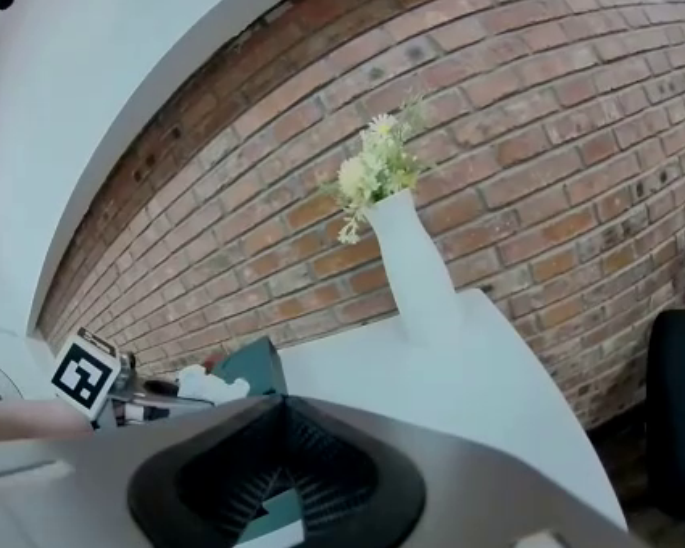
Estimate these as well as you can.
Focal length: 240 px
Input: Not the pixel distance, the real one: how far is the surface at (463,400) from the surface at (144,166)? Use mm.
Output: 863
Input: What's the depth to the surface at (200,207)? Use mm.
Output: 524
Input: How far is the surface at (376,92) from me, looking through this camera? Use mm.
Output: 405
Input: If you measured straight from the surface at (411,369) to the surface at (200,207) with a ruler, what would you get? Use mm.
Output: 577
Input: What is the distance between the camera and the surface at (144,166)? Use mm.
Output: 506
